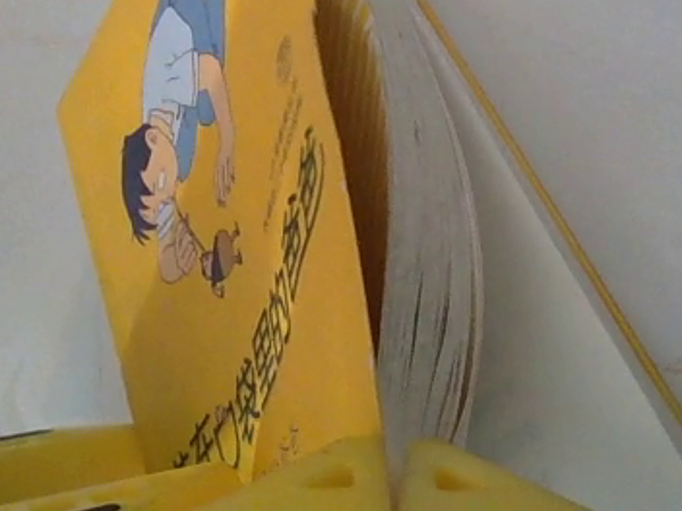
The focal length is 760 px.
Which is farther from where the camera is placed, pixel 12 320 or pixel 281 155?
pixel 12 320

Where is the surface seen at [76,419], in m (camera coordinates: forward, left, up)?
(0.282, 0.095, -0.058)

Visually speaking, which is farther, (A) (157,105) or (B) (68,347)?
(B) (68,347)

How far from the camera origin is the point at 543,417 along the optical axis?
5.48 inches

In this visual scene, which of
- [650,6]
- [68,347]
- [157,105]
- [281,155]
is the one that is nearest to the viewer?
[650,6]

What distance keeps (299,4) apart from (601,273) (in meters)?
0.085

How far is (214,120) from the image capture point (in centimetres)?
19.4

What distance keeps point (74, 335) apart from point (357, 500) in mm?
234

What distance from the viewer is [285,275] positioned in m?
0.159

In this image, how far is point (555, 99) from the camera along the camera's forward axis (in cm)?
14.3

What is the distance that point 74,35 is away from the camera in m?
0.308

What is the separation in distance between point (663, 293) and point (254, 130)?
0.096 meters

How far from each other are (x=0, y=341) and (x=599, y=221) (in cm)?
28.6

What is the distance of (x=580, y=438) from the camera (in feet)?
0.438

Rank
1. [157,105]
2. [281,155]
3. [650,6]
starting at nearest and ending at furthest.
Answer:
1. [650,6]
2. [281,155]
3. [157,105]

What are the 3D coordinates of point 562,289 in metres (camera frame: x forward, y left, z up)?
(0.138, -0.041, -0.006)

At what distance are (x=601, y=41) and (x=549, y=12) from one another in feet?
0.046

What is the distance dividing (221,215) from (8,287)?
18.9 centimetres

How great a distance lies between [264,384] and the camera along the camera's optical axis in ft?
0.540

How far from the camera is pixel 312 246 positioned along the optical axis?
150 mm

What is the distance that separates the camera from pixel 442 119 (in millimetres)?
148

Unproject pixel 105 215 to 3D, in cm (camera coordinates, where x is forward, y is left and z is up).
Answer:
(25.1, 7.6, 1.3)

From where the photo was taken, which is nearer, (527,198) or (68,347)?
(527,198)
